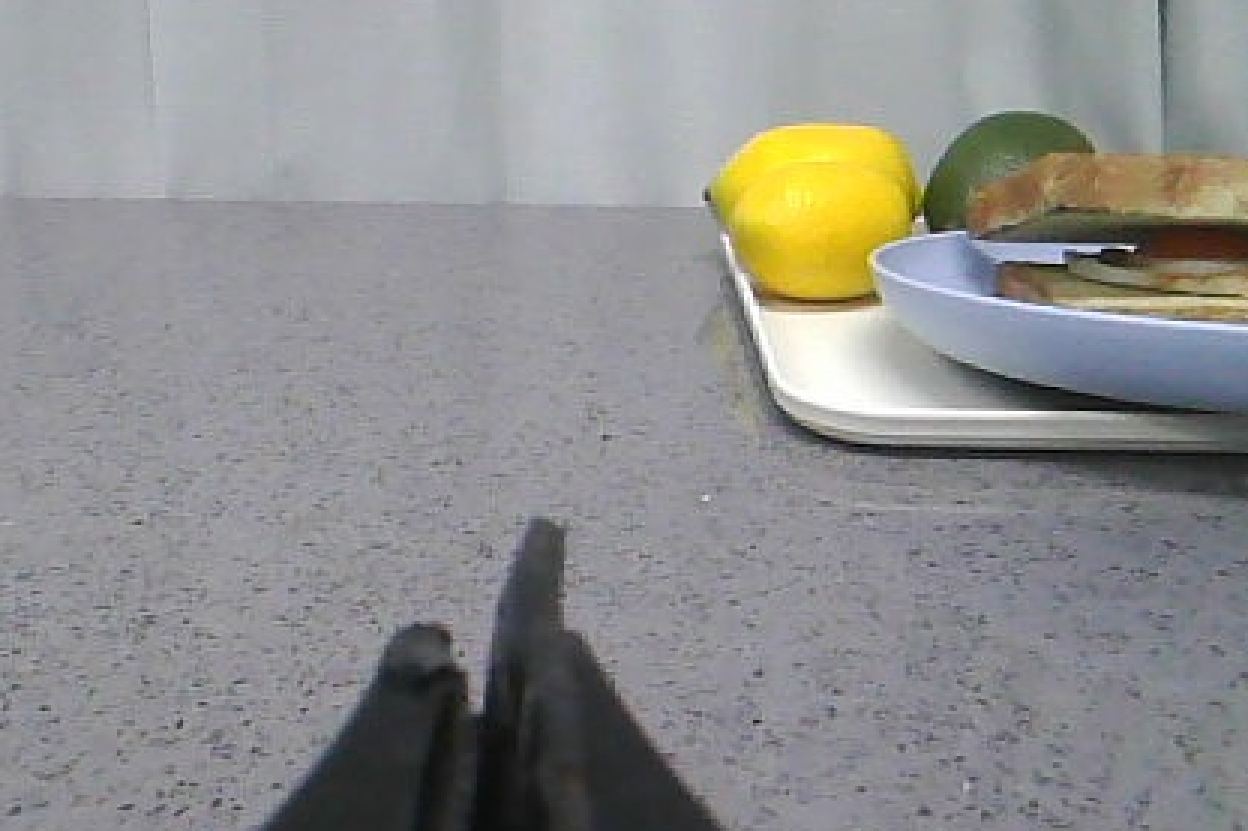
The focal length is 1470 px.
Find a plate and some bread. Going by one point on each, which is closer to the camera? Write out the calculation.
Plate: pixel (1159, 343), depth ≈ 40.4 cm
Bread: pixel (1210, 199), depth ≈ 45.3 cm
Comparison: 40.4 < 45.3
Closer: plate
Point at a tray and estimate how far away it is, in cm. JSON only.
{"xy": [862, 382], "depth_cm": 50.1}
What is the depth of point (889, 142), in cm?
63.1
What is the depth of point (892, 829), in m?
0.27
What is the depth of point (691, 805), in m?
0.09
